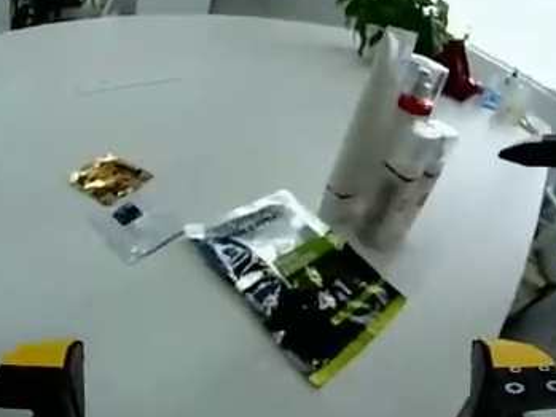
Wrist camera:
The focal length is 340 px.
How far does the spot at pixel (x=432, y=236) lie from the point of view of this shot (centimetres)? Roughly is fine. about 35 cm
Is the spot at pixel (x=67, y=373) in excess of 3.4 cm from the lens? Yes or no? yes
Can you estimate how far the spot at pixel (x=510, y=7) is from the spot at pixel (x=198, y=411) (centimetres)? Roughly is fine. about 260 cm
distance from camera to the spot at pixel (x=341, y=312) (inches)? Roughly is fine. about 10 in
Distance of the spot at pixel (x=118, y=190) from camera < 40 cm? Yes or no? yes
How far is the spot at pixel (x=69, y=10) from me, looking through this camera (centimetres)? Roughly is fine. about 229 cm
